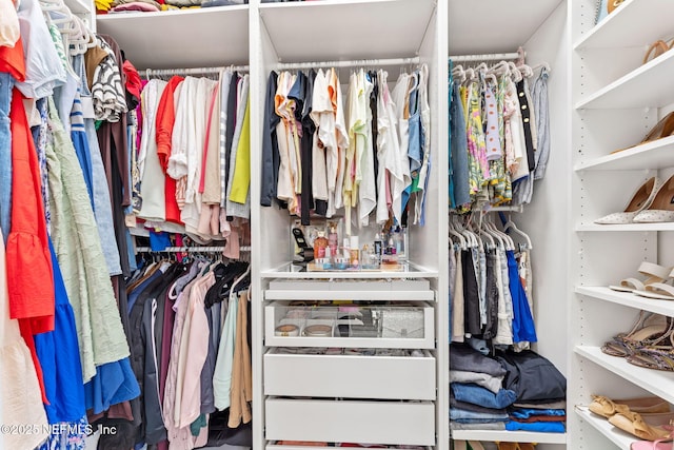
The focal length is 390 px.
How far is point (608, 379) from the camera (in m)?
1.429
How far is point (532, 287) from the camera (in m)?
1.789
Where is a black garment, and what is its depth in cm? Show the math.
Location: (147, 357)
Endpoints: (145, 439), (154, 279)
Apparent span = sqrt((154 - 145)**2 + (439 - 279)**2) = 160 px
Physical span ~ 65.6 cm
Distance = focal length * physical span / apparent span = 390 * 65.6 / 160 = 159.9 cm
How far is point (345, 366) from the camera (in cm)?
149.0
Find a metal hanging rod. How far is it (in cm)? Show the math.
Location: (348, 63)
Endpoints: (275, 66), (420, 60)
Apparent span = sqrt((420 - 275)**2 + (66 - 60)**2) = 145 px
Physical span ~ 64.6 cm
Distance = focal length * physical span / apparent span = 390 * 64.6 / 145 = 173.8 cm
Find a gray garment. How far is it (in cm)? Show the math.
Location: (235, 144)
Endpoints: (236, 216), (244, 75)
Apparent span = sqrt((244 - 236)**2 + (216 - 75)**2) = 141 px
Physical span ~ 58.8 cm
Distance = focal length * physical span / apparent span = 390 * 58.8 / 141 = 162.6 cm
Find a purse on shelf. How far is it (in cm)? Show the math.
Location: (402, 323)
Endpoints: (381, 321), (422, 325)
Apparent span = sqrt((422 - 381)**2 + (325 - 321)**2) = 41 px
Physical span ~ 16.2 cm
Distance = focal length * physical span / apparent span = 390 * 16.2 / 41 = 154.1 cm
